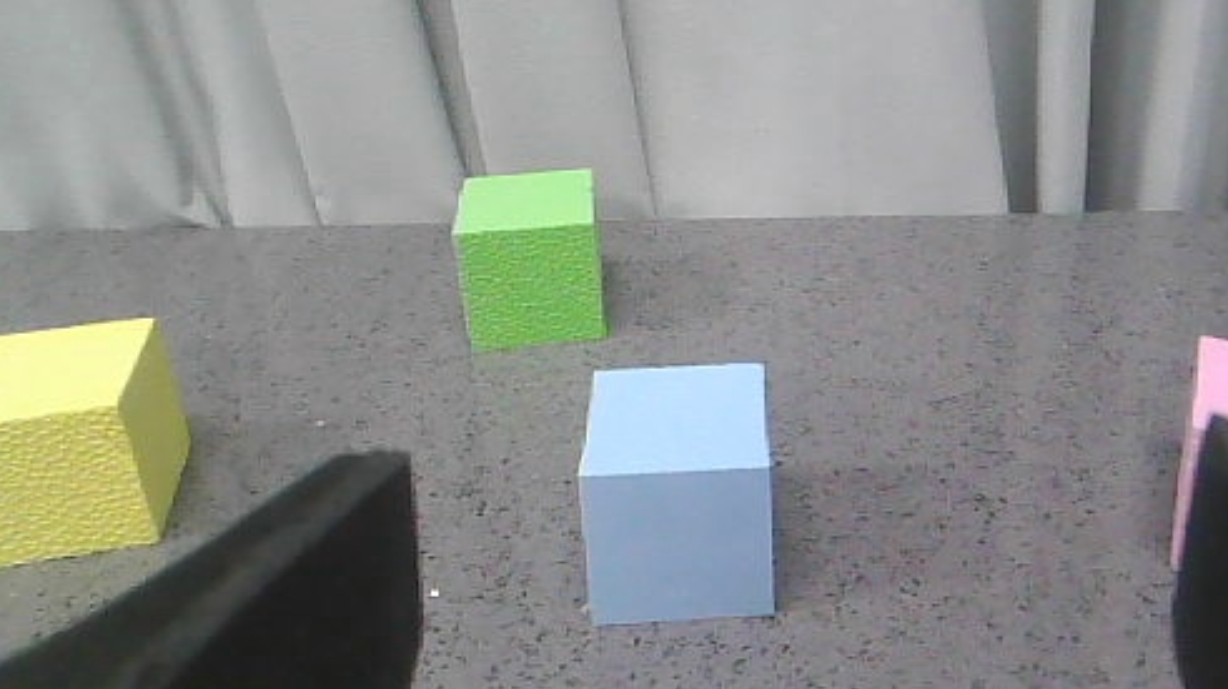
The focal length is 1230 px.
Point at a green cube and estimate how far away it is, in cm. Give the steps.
Pixel: (527, 226)
Edge pixels: (520, 175), (535, 343)
Apparent size = sqrt((535 - 520)^2 + (343 - 175)^2) = 169 px
Actual size ≈ 8.0 cm
Depth = focal length * actual size / apparent size = 1230 * 8.0 / 169 = 58.2 cm
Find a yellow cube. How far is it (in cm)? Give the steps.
Pixel: (86, 414)
Edge pixels: (68, 329), (96, 550)
Apparent size = sqrt((96 - 68)^2 + (550 - 329)^2) = 223 px
Actual size ≈ 8.2 cm
Depth = focal length * actual size / apparent size = 1230 * 8.2 / 223 = 45.2 cm
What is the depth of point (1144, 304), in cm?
58.5
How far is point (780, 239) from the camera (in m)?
0.66
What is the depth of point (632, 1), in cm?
64.5
